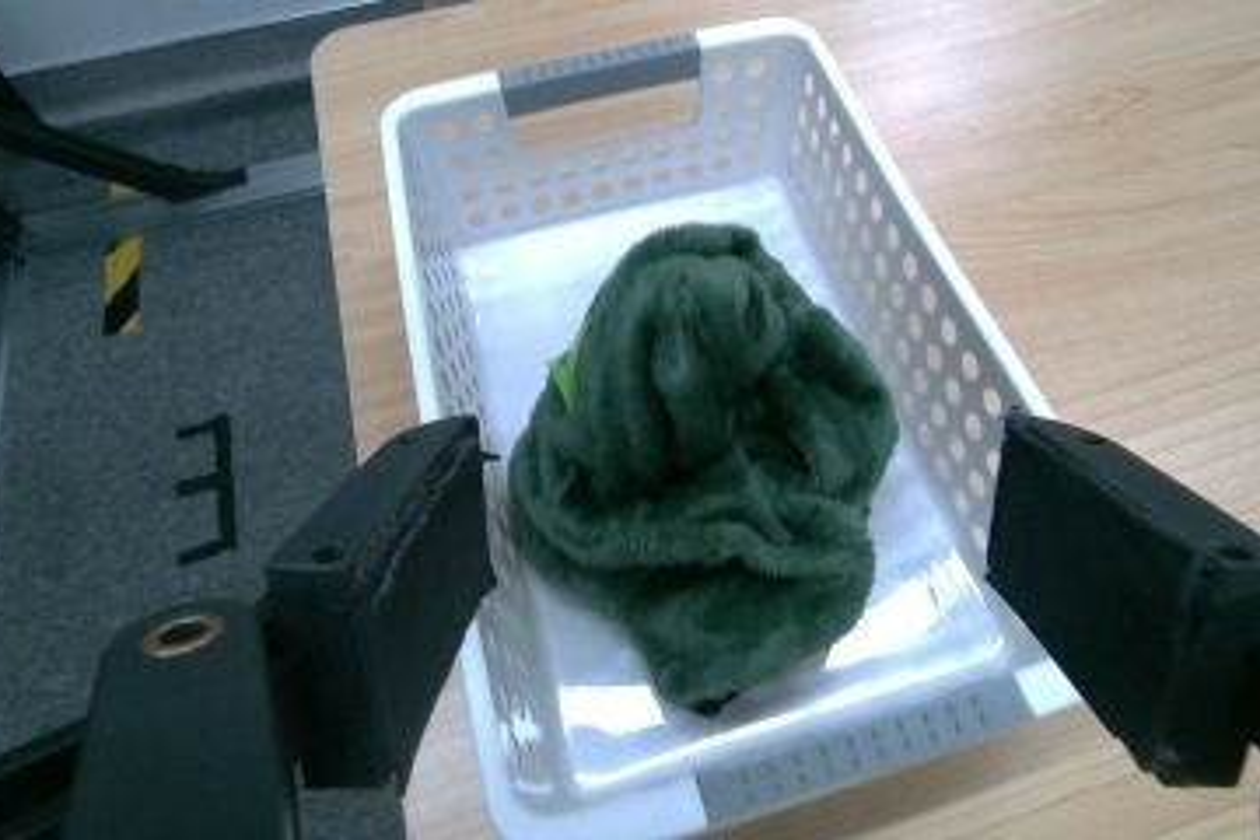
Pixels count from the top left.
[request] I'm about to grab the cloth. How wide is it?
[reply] 4.6 inches
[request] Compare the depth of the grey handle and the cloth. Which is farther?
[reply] the grey handle
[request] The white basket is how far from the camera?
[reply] 13.4 inches
